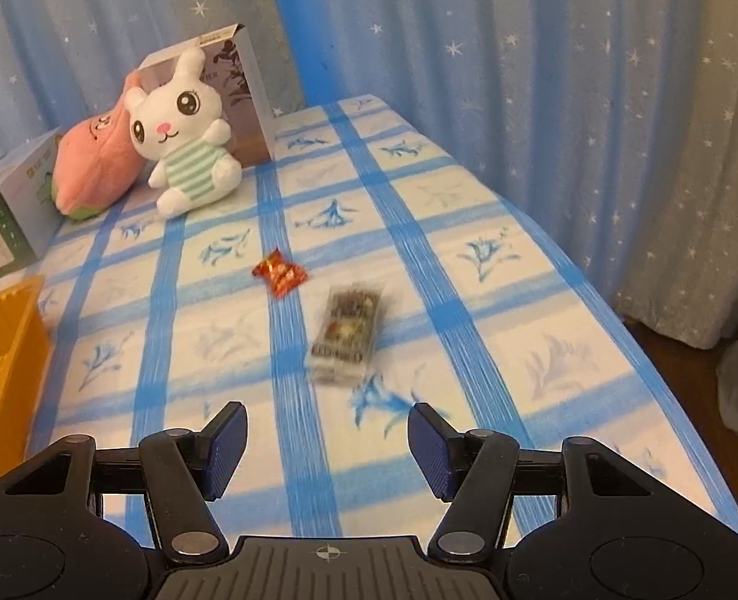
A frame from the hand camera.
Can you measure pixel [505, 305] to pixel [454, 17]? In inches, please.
About 21.7 in.
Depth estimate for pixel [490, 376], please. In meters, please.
About 0.292 m.
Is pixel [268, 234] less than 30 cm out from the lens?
No.
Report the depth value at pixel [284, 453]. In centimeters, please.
About 27.3 cm.
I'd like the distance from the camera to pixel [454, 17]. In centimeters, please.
About 63.1 cm.
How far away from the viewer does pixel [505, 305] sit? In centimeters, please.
About 33.5 cm.
